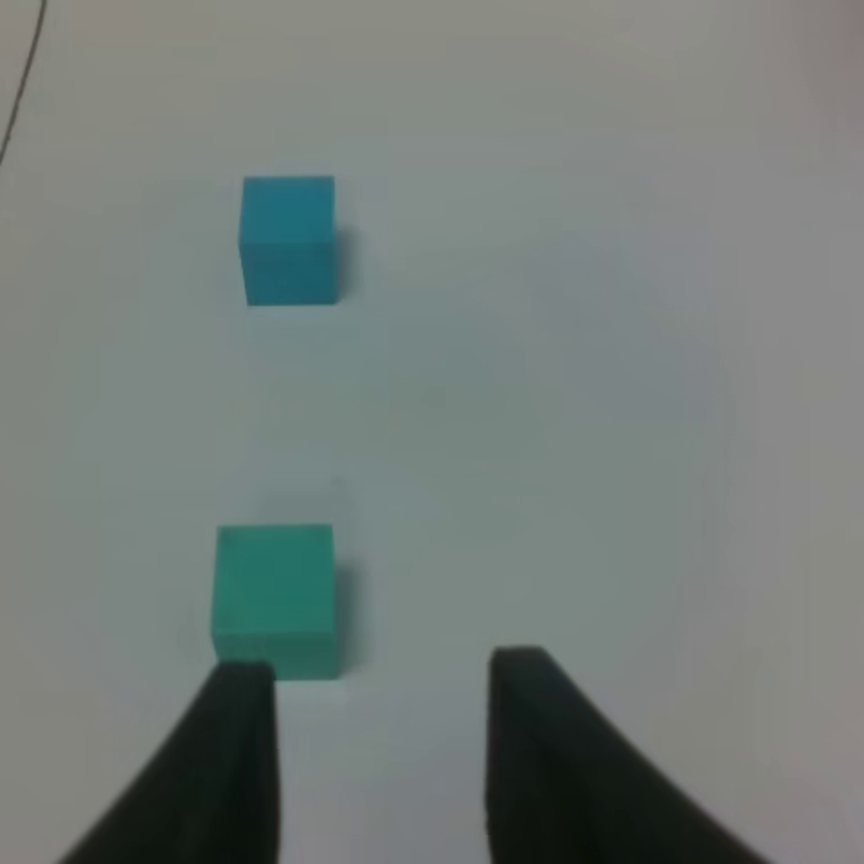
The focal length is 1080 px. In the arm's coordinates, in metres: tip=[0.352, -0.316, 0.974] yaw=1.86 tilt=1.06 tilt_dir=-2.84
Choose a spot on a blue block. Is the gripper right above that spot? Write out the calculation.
Blue block: pixel (290, 240)
Where the gripper would land: below the picture
Gap right in the picture: about -0.024 m
Gap up in the picture: about 0.295 m
Picture right, in the arm's axes = (cos(yaw), sin(yaw)) = (cos(1.86), sin(1.86)) = (-0.285, 0.958)
Picture up, in the arm's axes = (-sin(yaw), cos(yaw)) = (-0.958, -0.285)
Move = gap right * picture right + gap up * picture up = -0.024 * (-0.285, 0.958) + 0.295 * (-0.958, -0.285) = (-0.276, -0.107) m
New position = tip + move = (0.352, -0.316) + (-0.276, -0.107) = (0.076, -0.423) m
Length of the move = sqrt((-0.276)^2 + (-0.107)^2) = 0.296 m
Lined up (within 0.02 m)? 0.296 >= 0.02, so no
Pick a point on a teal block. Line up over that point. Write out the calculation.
Teal block: pixel (274, 600)
Where the gripper would land: below the picture
Gap right in the picture: about -0.027 m
Gap up in the picture: about 0.127 m
Picture right, in the arm's axes = (cos(yaw), sin(yaw)) = (cos(1.86), sin(1.86)) = (-0.285, 0.958)
Picture up, in the arm's axes = (-sin(yaw), cos(yaw)) = (-0.958, -0.285)
Move = gap right * picture right + gap up * picture up = -0.027 * (-0.285, 0.958) + 0.127 * (-0.958, -0.285) = (-0.114, -0.062) m
New position = tip + move = (0.352, -0.316) + (-0.114, -0.062) = (0.238, -0.378) m
Length of the move = sqrt((-0.114)^2 + (-0.062)^2) = 0.130 m
Lined up already (within 0.02 m)? 0.130 >= 0.02, so no
